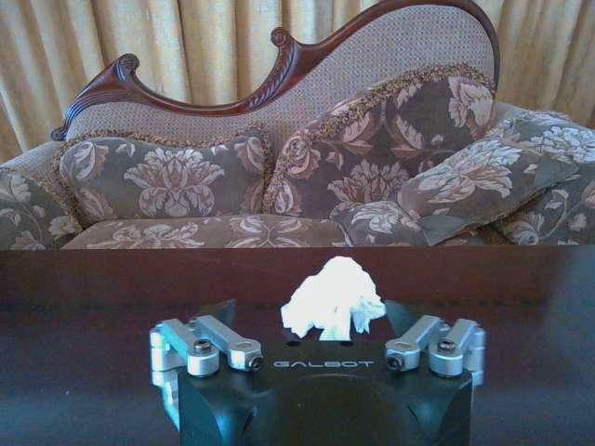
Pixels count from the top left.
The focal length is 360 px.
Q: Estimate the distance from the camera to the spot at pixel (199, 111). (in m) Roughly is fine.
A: Approximately 1.4 m
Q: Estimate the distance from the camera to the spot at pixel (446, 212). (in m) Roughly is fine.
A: Approximately 0.9 m
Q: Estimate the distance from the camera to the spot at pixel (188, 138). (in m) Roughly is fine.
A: Approximately 1.3 m
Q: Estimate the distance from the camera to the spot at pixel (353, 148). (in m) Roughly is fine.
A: Approximately 1.2 m
